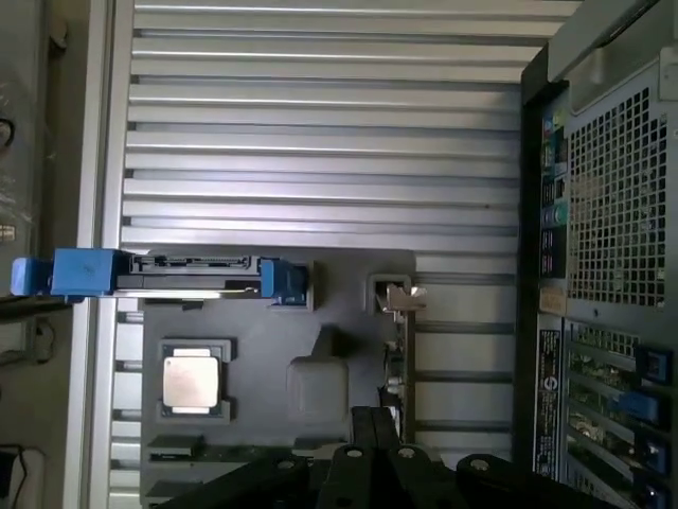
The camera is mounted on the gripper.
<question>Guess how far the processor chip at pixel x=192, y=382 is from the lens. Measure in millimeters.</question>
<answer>Looks like 314 mm.</answer>
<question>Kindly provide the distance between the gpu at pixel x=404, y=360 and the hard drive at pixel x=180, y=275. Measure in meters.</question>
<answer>roughly 0.144 m</answer>
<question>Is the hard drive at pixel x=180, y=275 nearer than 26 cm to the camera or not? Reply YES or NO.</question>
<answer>YES</answer>
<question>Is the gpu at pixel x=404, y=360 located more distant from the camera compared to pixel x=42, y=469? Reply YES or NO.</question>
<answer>NO</answer>
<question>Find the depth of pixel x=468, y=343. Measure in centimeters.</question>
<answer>The depth is 33.5 cm.</answer>
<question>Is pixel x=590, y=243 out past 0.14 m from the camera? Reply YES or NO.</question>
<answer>YES</answer>
